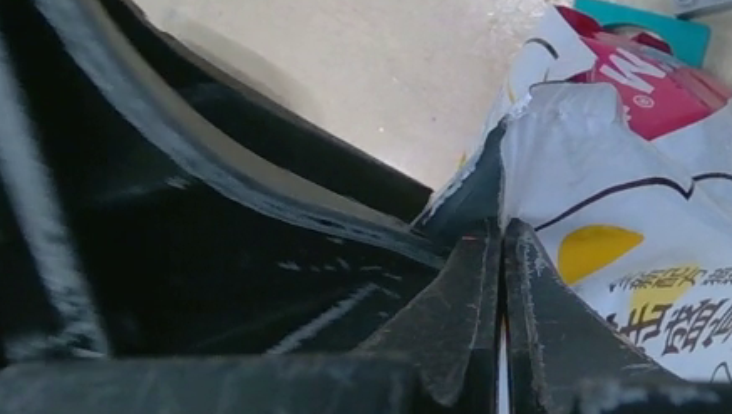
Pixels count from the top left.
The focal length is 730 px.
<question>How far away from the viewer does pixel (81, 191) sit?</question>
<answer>I'd say 4.4 in.</answer>
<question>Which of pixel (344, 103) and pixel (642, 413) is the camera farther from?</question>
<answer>Pixel (344, 103) sits farther back.</answer>
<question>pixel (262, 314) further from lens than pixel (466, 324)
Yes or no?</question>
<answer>yes</answer>
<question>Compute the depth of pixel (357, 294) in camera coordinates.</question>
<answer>Estimated at 5.6 in.</answer>
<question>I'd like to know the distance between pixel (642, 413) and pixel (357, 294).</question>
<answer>4.4 in</answer>
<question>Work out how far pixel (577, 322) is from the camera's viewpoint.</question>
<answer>It's 3.5 in away.</answer>
